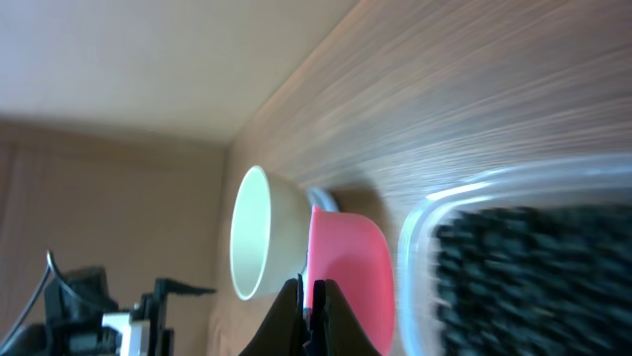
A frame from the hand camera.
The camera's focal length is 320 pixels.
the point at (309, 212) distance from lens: 392 mm
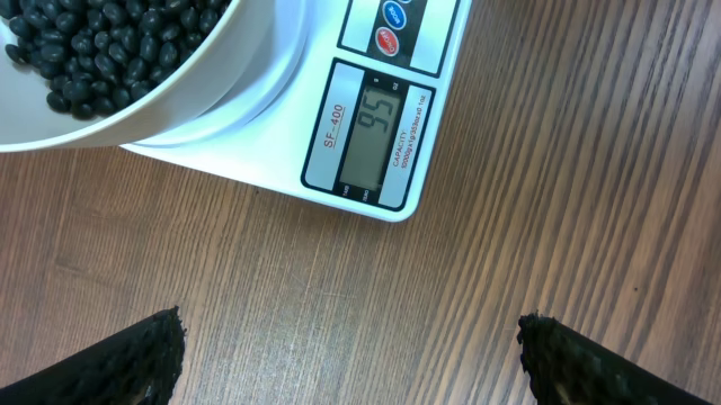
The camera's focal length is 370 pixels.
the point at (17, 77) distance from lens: 163 mm
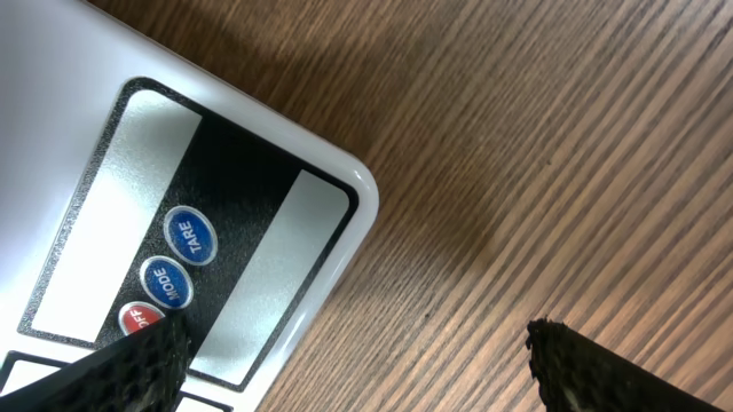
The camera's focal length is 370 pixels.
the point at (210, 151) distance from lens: 82 mm
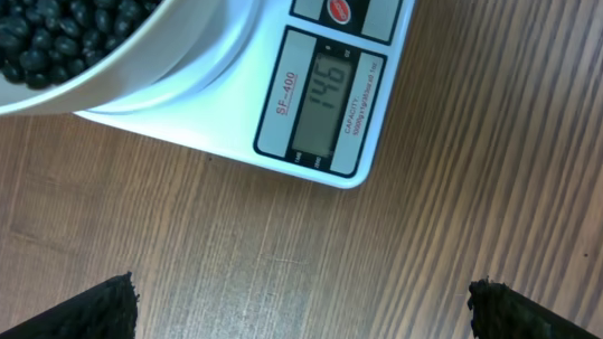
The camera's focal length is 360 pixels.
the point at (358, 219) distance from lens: 205 mm
